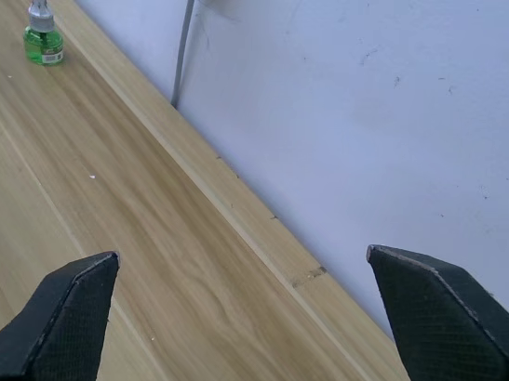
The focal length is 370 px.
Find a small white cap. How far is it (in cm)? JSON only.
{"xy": [35, 19], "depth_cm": 42.2}
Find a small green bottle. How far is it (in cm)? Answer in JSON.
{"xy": [44, 44], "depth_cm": 44.1}
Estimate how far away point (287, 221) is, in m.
0.45
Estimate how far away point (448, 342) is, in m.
0.07
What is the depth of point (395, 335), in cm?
9.1
